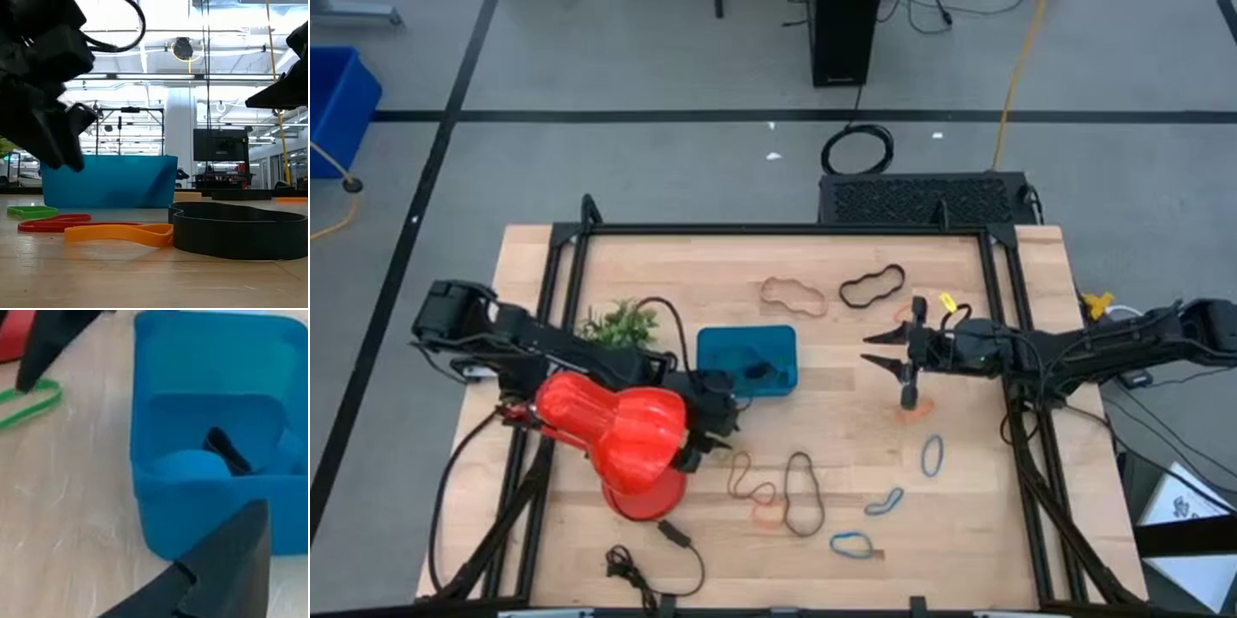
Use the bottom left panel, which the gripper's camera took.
the spot at x=307, y=350 depth (from camera): 36.8 centimeters
camera-to-spot at x=48, y=346 distance: 33.2 centimeters
the spot at x=173, y=415 depth (from camera): 39.7 centimeters
the spot at x=278, y=349 vs the spot at x=127, y=485 nearer camera: the spot at x=127, y=485
